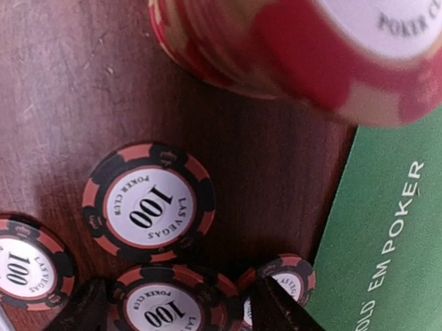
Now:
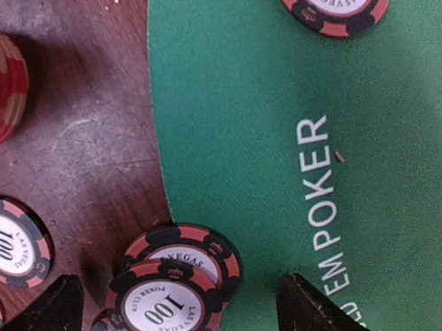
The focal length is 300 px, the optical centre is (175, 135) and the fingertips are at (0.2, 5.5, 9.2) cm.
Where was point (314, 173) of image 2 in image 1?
[405, 199]
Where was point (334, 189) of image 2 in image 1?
[407, 213]
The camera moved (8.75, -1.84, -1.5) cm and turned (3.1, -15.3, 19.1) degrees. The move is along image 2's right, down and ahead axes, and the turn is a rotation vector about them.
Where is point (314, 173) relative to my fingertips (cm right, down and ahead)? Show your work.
Same point in image 1: (405, 199)
Lens distortion: too large to triangulate
Depth ≈ 8.7 cm
Right of the camera ≈ 4.4 cm
Down from the camera ≈ 1.2 cm
Offset = (right, down, depth) − fingertips = (4.4, 1.2, 8.7) − (0.2, 5.5, 9.2) = (4.2, -4.3, -0.5) cm
Is that point where the fingertips would close? no
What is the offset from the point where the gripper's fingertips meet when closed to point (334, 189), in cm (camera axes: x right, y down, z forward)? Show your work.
Same point in image 1: (407, 213)
Lens distortion: too large to triangulate
Depth ≈ 8.8 cm
Right of the camera ≈ 5.2 cm
Down from the camera ≈ 1.8 cm
Offset = (right, down, depth) − fingertips = (5.2, 1.8, 8.8) − (0.2, 5.5, 9.2) = (5.0, -3.7, -0.4) cm
Is that point where the fingertips would close? no
